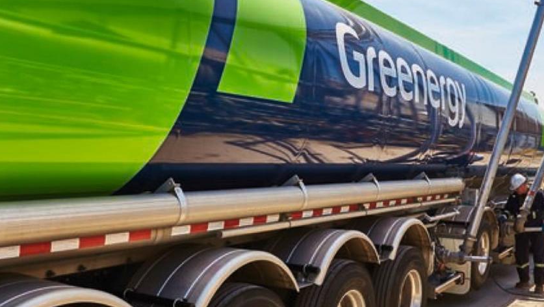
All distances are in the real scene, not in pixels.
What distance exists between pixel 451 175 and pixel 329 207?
3.14 meters

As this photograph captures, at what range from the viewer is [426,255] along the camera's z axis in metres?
5.90

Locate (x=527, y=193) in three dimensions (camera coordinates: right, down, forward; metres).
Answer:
(3.65, 0.57, 8.17)

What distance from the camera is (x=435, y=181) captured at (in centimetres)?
633

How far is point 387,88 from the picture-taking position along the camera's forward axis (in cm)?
492

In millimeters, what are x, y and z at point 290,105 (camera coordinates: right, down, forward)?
(121, -311, 3861)

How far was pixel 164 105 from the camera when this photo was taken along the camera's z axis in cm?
299

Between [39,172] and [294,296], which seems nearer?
[39,172]

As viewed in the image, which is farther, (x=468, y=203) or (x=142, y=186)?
(x=468, y=203)

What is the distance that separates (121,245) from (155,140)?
1.79ft

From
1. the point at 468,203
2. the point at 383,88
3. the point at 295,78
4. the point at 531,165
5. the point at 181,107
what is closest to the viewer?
the point at 181,107

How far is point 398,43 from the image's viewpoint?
18.2 ft

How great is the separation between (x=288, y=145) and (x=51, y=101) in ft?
5.85

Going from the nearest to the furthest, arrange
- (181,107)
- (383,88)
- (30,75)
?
(30,75)
(181,107)
(383,88)

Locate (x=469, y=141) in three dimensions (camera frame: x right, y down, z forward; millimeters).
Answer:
(2394, -147, 7007)

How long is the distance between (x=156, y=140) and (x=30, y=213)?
774 millimetres

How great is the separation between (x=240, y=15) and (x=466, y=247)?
4311mm

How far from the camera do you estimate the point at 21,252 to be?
97.8 inches

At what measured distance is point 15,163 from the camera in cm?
244

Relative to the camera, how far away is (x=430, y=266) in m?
6.00

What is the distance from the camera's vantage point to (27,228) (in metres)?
2.40

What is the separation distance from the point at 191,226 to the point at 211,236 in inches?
12.2

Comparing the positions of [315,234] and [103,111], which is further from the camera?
[315,234]
